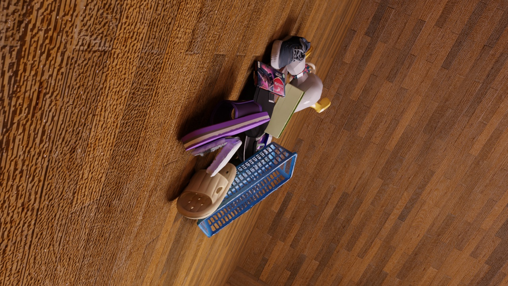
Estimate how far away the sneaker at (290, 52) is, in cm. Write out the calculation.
Edge pixels: (270, 57), (310, 43)
Physical size across the line of sight ~ 13.2 cm
Size in pixels = sqrt((310 - 270)**2 + (57 - 43)**2) = 42 px
Focal length ~ 360 px
Distance from the camera = focal length * physical size / size in pixels = 360 * 13.2 / 42 = 113.1 cm
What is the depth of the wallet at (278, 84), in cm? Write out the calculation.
Edge pixels: (277, 69), (274, 102)
Physical size across the line of sight ~ 10.5 cm
Size in pixels = sqrt((277 - 274)**2 + (102 - 69)**2) = 33 px
Distance from the camera = focal length * physical size / size in pixels = 360 * 10.5 / 33 = 114.5 cm
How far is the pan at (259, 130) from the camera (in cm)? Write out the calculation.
Edge pixels: (259, 86), (244, 160)
Physical size across the line of sight ~ 24.0 cm
Size in pixels = sqrt((259 - 244)**2 + (160 - 86)**2) = 76 px
Distance from the camera = focal length * physical size / size in pixels = 360 * 24.0 / 76 = 113.7 cm
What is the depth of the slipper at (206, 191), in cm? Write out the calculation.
Edge pixels: (229, 163), (191, 218)
Physical size across the line of sight ~ 18.2 cm
Size in pixels = sqrt((229 - 191)**2 + (218 - 163)**2) = 67 px
Distance from the camera = focal length * physical size / size in pixels = 360 * 18.2 / 67 = 97.8 cm
